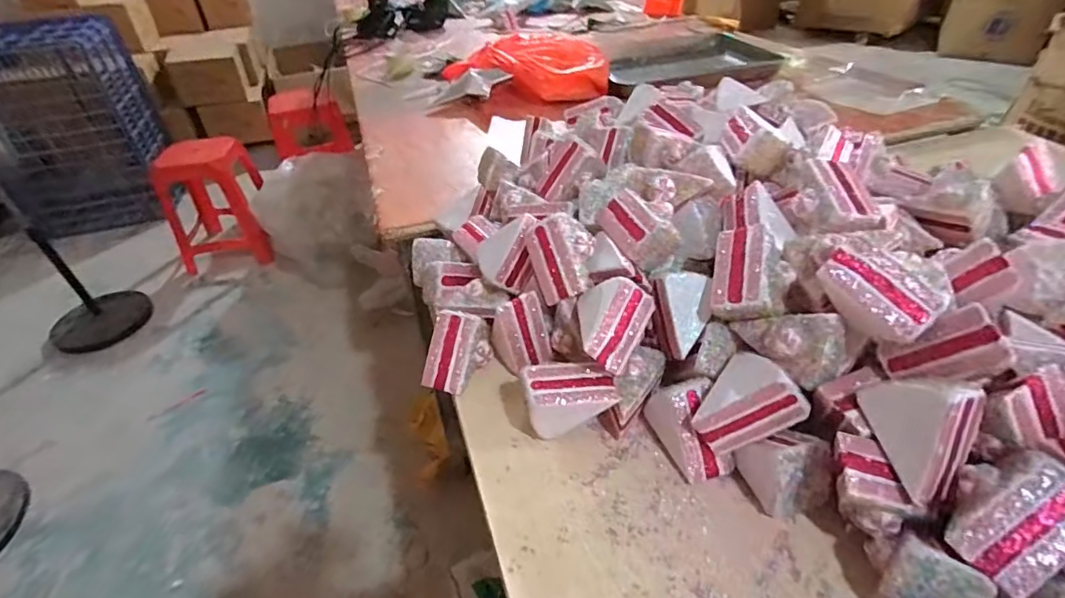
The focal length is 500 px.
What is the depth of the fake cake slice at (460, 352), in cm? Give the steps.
Endpoints: (468, 313), (449, 394)
Real span ~ 9.0 cm
Span in the image = sqrt((468 - 449)**2 + (394 - 313)**2) = 83 px
Depth = focal length * real span / span in the image = 500 * 9.0 / 83 = 54.2 cm
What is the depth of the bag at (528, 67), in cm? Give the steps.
Endpoints: (442, 70), (607, 92)
Real span ~ 40.5 cm
Span in the image = sqrt((607 - 442)**2 + (92 - 70)**2) = 166 px
Depth = focal length * real span / span in the image = 500 * 40.5 / 166 = 122.0 cm
